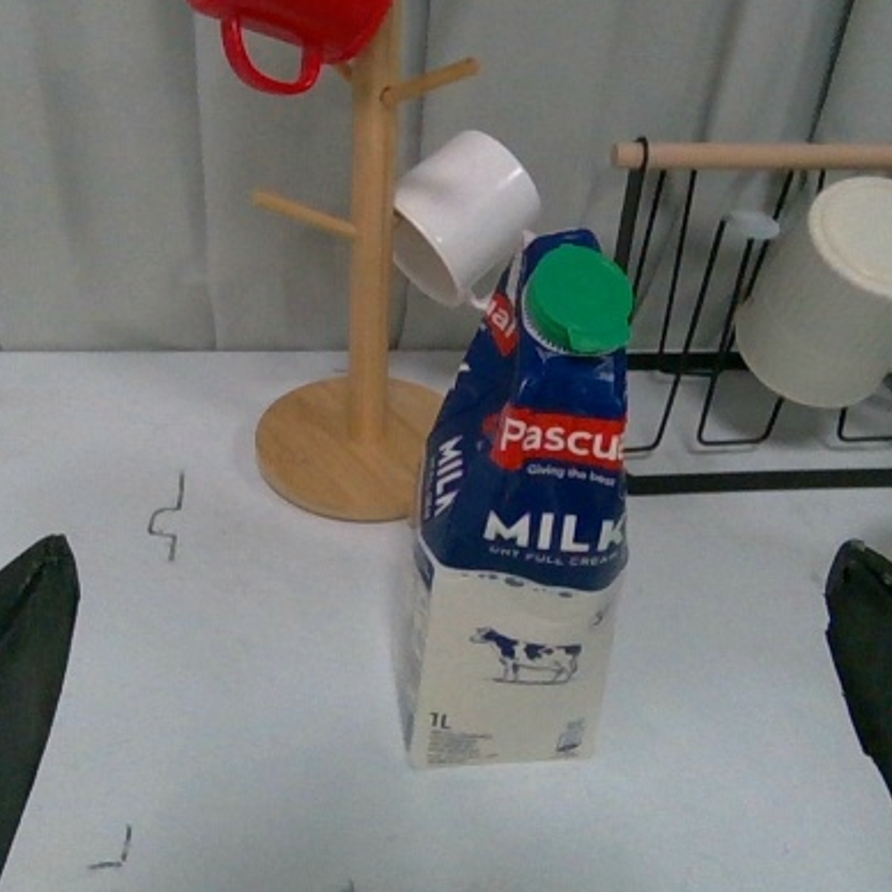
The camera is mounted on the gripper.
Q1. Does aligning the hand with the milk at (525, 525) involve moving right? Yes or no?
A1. Yes.

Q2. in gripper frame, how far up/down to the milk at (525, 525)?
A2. Down by 11.6 cm.

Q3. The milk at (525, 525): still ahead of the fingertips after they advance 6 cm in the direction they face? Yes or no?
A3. Yes.

